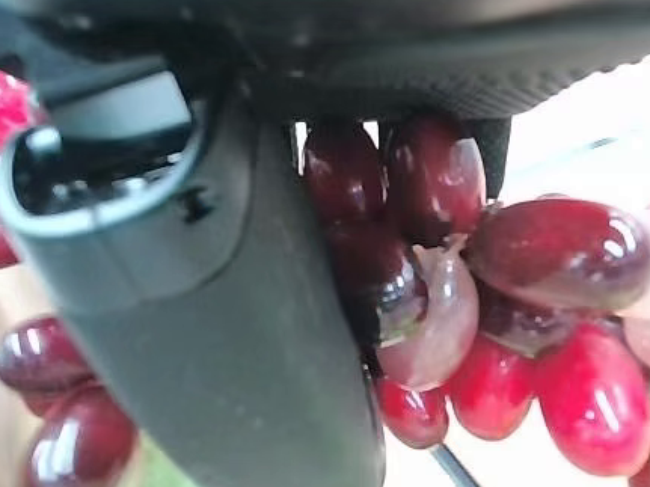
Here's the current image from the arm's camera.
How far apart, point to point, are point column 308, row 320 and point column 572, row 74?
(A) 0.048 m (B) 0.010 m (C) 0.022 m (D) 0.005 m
A
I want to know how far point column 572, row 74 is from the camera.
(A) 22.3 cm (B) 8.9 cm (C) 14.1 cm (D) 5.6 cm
D
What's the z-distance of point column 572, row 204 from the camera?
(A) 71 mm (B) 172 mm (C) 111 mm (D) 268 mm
A
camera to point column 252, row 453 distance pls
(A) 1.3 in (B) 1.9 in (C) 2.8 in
C
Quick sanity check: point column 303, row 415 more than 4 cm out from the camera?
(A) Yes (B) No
A
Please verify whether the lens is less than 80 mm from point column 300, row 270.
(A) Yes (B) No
A
